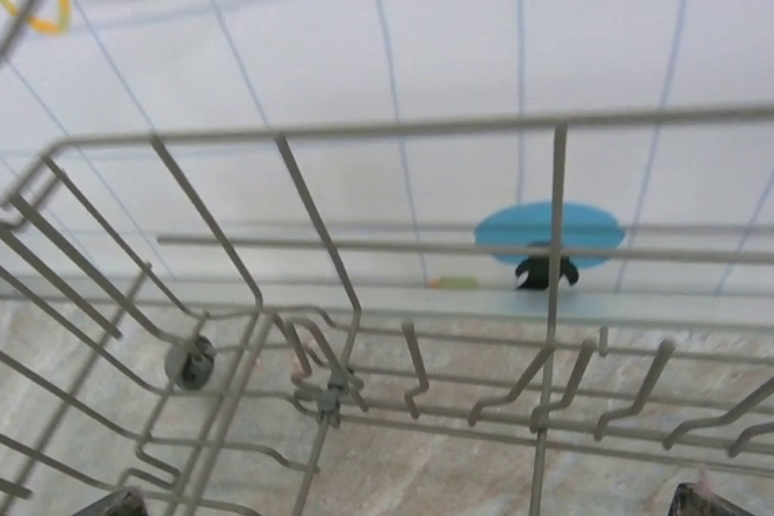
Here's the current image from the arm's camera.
How far does the rack @ 365,133 lie from the point of view of this shot? A rough figure will do. Reply in plain English.
It's roughly 290 mm from the lens.

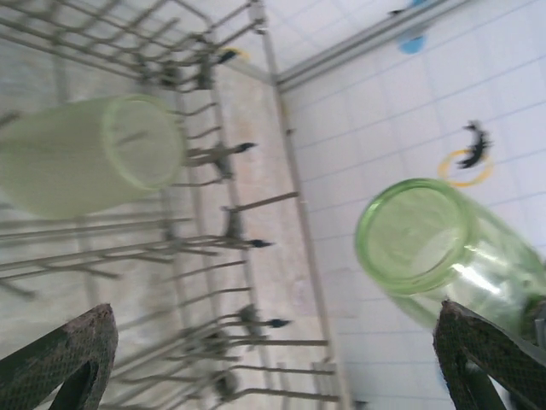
How far does the held green cup @ 426,239 lie from the point of view of this shot? A rough figure will do. Reply in plain English.
It's roughly 165 mm from the lens.

